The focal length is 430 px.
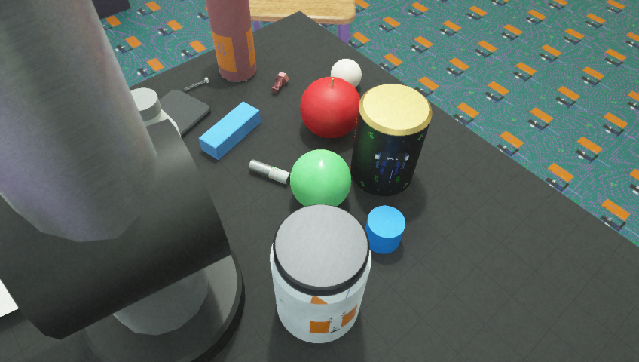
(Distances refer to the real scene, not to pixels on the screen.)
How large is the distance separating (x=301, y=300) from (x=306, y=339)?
8.9 centimetres

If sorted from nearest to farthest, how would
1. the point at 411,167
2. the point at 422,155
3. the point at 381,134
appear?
the point at 381,134 → the point at 411,167 → the point at 422,155

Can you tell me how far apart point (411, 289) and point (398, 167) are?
0.125 meters

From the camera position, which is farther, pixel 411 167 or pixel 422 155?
pixel 422 155

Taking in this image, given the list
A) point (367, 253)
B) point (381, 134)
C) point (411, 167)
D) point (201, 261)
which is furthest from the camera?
point (411, 167)

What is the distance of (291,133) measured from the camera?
1.830ft

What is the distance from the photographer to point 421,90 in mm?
1944

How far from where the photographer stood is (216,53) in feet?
1.920

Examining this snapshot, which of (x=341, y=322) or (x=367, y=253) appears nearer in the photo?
(x=367, y=253)

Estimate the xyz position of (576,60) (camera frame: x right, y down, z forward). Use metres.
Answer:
(1.251, -0.584, 2.102)

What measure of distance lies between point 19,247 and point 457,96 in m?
1.902

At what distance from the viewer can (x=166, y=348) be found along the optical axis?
14.14 inches

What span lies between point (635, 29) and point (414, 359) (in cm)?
263.3

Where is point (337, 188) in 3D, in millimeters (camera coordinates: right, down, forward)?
(19, 7, 444)

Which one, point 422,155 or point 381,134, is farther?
point 422,155

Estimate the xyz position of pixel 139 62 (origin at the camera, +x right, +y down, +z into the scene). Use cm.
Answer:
(-83.6, -55.2, 201.2)

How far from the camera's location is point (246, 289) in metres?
0.428

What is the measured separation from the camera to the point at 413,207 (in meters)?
0.493

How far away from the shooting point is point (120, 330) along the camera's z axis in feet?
1.204

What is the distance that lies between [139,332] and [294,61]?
1.415 ft

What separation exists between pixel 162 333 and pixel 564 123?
1921 mm

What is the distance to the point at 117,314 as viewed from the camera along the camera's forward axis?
1.090 feet

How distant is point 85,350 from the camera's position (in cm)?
39.0
